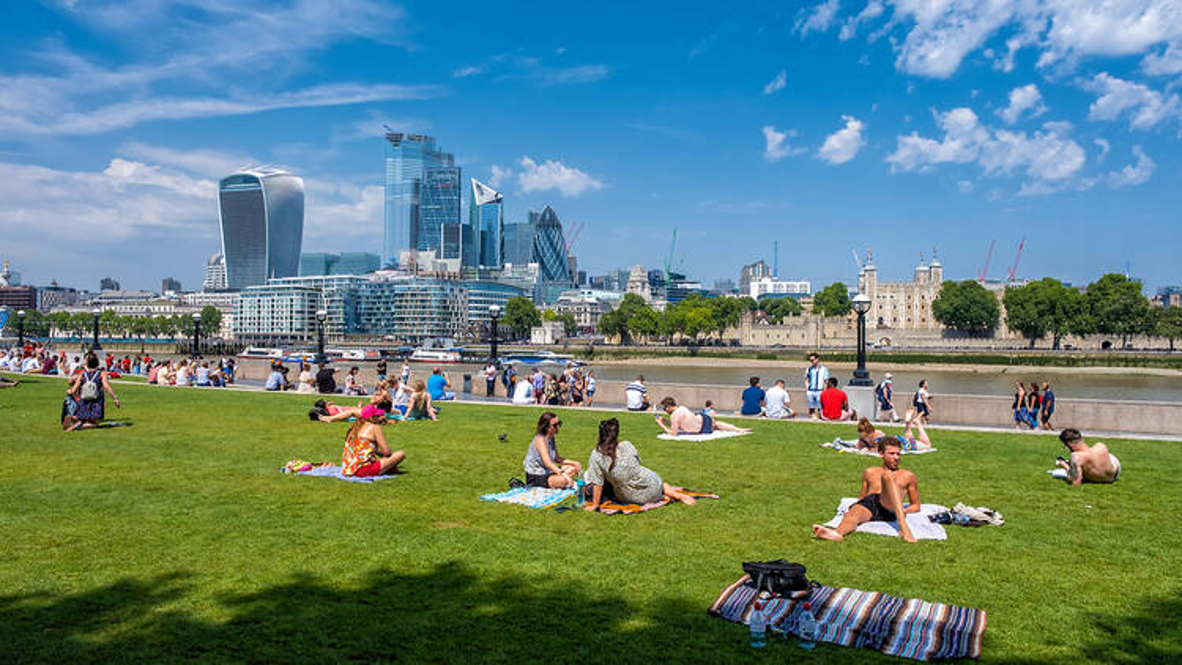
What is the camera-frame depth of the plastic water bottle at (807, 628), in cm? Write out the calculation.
Opposite edges: (807, 601), (807, 649)
Physical size across the view ~ 34.2 cm
Size in pixels = 649 - 601 = 48 px
Focal length ~ 810 px
Depth = focal length * physical size / size in pixels = 810 * 34.2 / 48 = 577.1 cm
